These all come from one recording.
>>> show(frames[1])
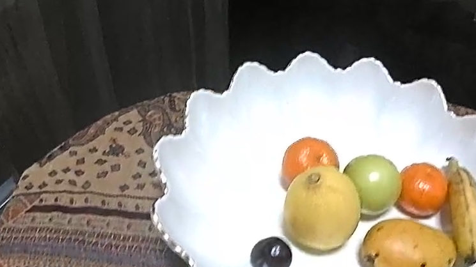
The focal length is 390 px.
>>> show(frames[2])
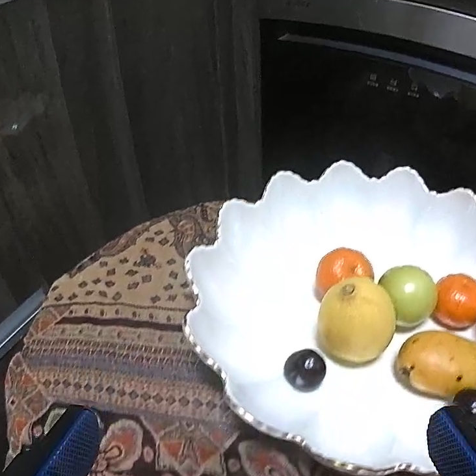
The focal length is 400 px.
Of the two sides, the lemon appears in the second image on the right.
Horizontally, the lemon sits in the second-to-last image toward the right.
